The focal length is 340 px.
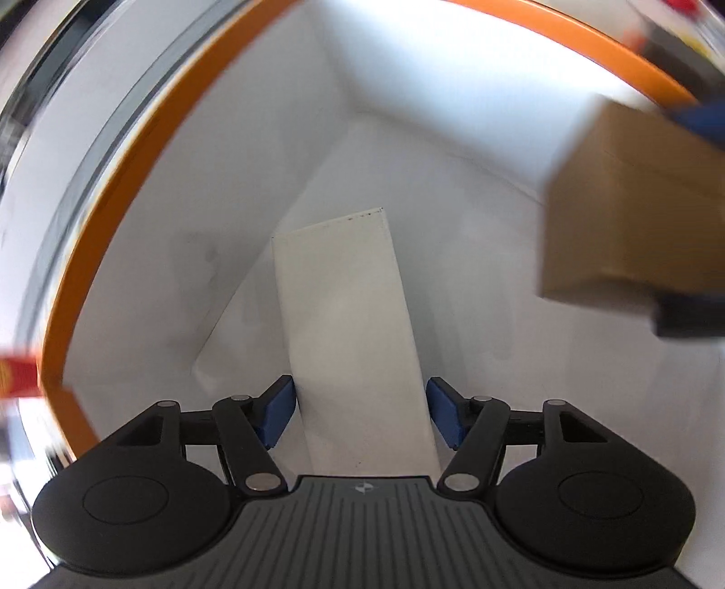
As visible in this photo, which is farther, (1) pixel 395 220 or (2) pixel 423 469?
(1) pixel 395 220

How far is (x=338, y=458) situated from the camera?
0.127m

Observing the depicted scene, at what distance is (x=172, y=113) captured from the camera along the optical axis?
9.6 centimetres

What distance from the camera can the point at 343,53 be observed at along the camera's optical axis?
0.138 meters

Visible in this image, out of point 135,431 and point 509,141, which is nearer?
point 135,431

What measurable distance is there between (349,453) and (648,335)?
0.585 feet

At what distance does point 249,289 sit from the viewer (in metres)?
0.179

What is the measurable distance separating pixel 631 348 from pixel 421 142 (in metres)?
0.178

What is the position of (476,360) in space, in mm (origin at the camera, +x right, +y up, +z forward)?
(60, -31, 171)

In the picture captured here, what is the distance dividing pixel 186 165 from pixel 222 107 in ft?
0.091

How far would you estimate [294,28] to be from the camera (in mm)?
108

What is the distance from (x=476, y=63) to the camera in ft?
0.335

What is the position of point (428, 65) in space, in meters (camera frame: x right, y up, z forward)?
(0.029, 0.104, 0.120)

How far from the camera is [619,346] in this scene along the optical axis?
150 millimetres

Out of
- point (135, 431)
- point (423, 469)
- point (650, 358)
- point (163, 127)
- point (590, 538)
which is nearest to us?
point (590, 538)

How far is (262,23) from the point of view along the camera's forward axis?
97mm

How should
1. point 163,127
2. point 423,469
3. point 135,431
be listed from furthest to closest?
point 423,469 > point 163,127 > point 135,431

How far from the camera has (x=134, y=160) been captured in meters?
0.095

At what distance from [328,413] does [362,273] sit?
57mm

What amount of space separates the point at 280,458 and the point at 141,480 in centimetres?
14.0

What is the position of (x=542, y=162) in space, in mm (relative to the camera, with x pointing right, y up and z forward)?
(86, 67, 137)

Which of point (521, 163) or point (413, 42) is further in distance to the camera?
point (521, 163)
